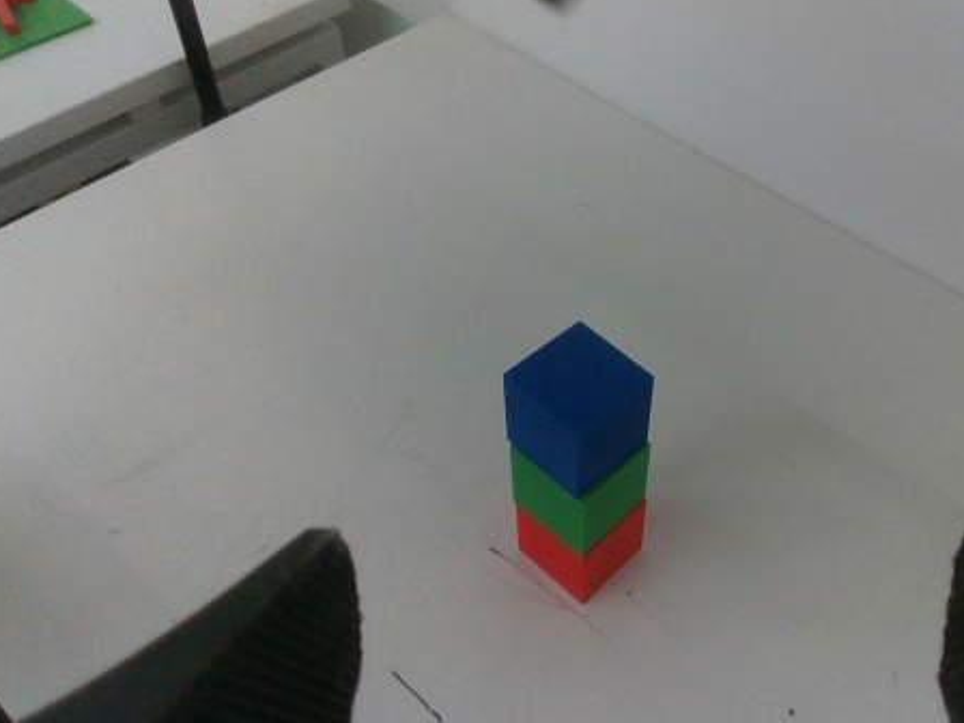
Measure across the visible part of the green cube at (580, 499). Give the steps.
True span ≈ 6.5 cm
Edge pixels: (516, 502), (641, 498)
Apparent span = √((641 − 516)² + (502 − 498)²) = 125 px
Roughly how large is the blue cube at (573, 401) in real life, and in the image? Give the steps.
True span ≈ 6.7 cm
Edge pixels: (530, 358), (629, 457)
Apparent span = √((629 − 530)² + (457 − 358)²) = 140 px
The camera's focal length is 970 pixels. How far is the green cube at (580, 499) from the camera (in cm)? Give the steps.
Distance from the camera = focal length × true span ÷ apparent span = 970 × 6.5 ÷ 125 = 50.4 cm
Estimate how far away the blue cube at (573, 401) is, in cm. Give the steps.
Distance from the camera = focal length × true span ÷ apparent span = 970 × 6.7 ÷ 140 = 46.4 cm
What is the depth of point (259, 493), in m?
0.575
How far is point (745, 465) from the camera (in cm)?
60.0
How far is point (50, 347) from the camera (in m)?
0.647
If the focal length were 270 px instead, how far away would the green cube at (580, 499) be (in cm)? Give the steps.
Distance from the camera = focal length × true span ÷ apparent span = 270 × 6.5 ÷ 125 = 14.0 cm
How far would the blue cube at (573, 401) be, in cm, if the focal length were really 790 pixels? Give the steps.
Distance from the camera = focal length × true span ÷ apparent span = 790 × 6.7 ÷ 140 = 37.8 cm
